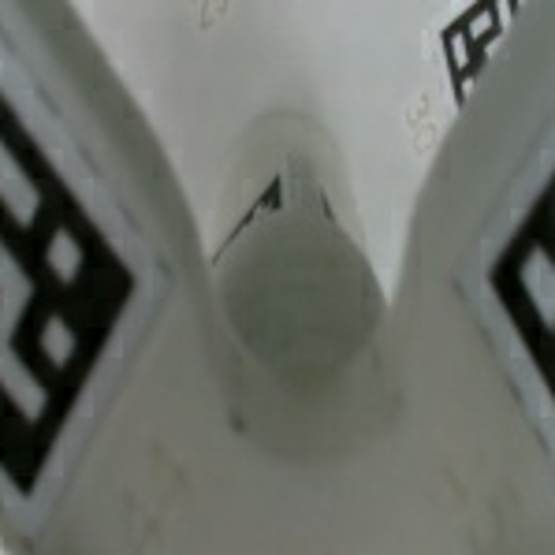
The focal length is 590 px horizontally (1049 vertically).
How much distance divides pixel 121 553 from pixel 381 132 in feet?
0.389

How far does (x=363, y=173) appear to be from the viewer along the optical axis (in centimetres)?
16.8

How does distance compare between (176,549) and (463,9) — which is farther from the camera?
(463,9)

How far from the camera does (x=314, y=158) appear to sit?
0.148 metres

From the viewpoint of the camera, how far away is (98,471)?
0.063 meters

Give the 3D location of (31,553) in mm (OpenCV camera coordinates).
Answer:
(-27, 17, 64)

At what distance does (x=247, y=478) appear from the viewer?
0.063 metres

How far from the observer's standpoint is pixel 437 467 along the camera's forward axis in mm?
62

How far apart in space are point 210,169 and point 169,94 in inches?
0.63

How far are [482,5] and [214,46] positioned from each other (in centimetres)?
7.3

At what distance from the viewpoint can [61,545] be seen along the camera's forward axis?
0.211 ft

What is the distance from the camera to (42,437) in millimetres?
62

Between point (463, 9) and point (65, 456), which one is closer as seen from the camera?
point (65, 456)

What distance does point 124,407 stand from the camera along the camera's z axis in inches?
2.40

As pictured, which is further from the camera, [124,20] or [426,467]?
[124,20]

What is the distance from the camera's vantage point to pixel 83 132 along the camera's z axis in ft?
0.183

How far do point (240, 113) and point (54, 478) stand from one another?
4.31 inches

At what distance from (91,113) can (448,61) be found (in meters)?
0.127

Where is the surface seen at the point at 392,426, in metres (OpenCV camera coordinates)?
(0.012, 0.009, 0.061)

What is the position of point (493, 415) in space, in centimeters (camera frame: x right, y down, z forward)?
(2.2, 0.8, 6.1)
